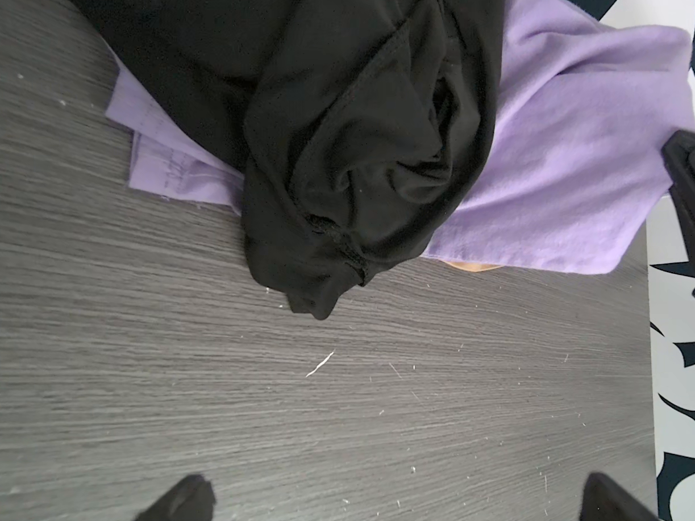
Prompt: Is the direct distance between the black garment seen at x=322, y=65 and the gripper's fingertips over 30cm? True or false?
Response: false

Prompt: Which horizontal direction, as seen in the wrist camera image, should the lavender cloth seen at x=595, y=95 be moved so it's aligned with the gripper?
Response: left

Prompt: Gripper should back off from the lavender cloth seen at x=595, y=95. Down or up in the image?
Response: down

